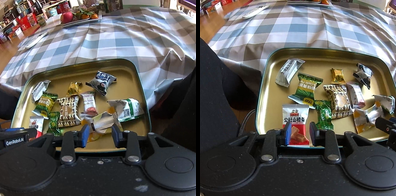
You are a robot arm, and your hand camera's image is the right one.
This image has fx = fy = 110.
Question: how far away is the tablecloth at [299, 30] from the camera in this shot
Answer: 13.1 inches

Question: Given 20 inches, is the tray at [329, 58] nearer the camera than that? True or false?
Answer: True

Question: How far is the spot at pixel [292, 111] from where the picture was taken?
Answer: 7.6 inches

